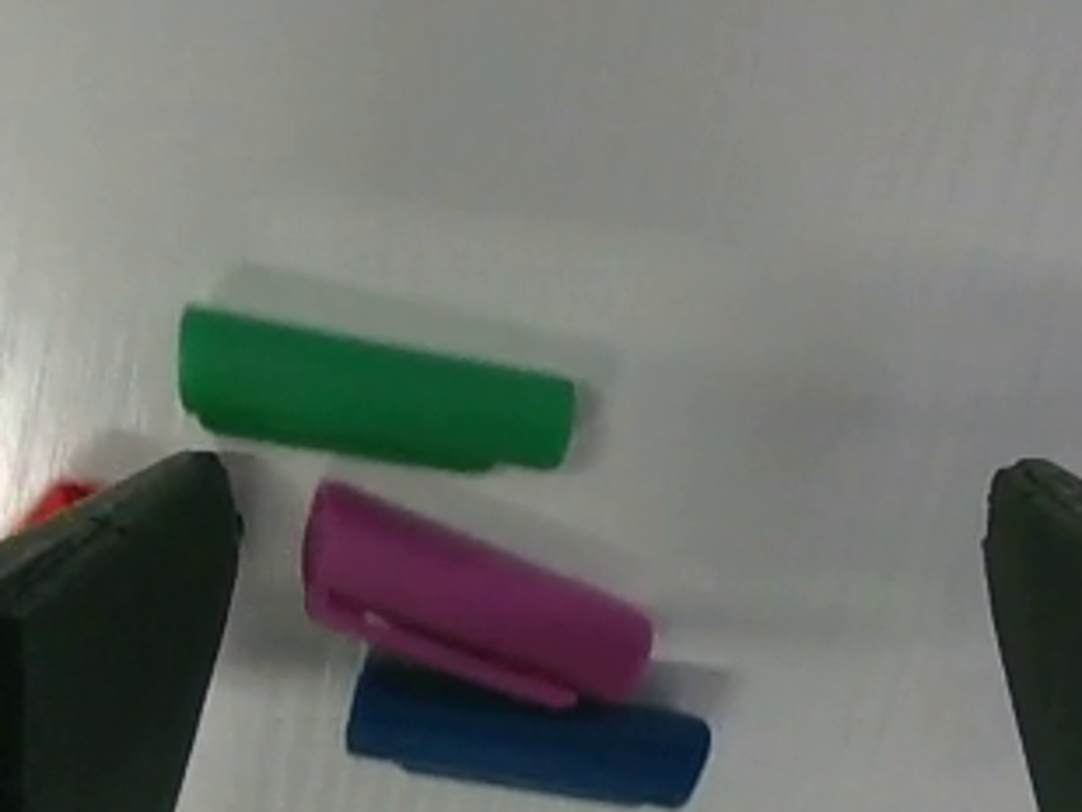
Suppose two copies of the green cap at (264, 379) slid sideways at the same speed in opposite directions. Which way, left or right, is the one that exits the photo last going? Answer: right
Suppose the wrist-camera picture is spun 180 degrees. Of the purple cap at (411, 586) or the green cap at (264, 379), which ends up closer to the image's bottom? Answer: the green cap
